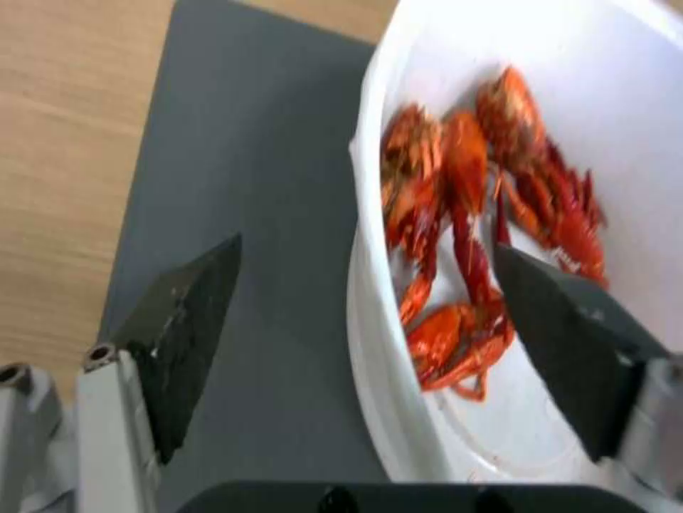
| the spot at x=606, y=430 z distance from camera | 8.1 centimeters. |
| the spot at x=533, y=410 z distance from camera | 19.1 centimeters. |
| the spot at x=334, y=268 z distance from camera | 18.9 centimeters. |
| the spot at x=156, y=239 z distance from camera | 17.0 centimeters. |
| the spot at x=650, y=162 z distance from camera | 19.0 centimeters. |
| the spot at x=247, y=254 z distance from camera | 17.9 centimeters. |
